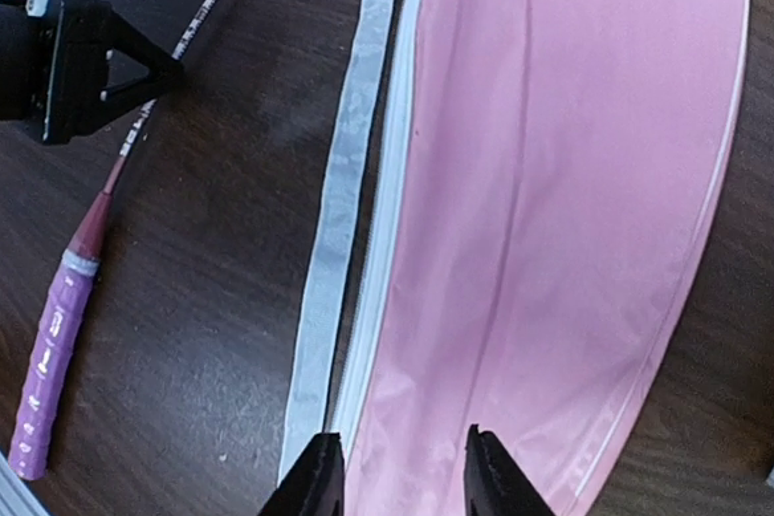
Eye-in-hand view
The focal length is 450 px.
<question>Quick one: is the gripper right or left of the pink cover at x=582, y=41 in the frame?
(a) right (b) left</question>
<answer>b</answer>
<question>The pink racket handle stays put; if you carried the pink cover at x=582, y=41 there, would you move it right or left across the image?
(a) right (b) left</question>
<answer>b</answer>
<question>Hey, in this wrist-cam shot, is the pink cover at x=582, y=41 down or up from the pink racket handle?
(a) up (b) down</question>
<answer>a</answer>
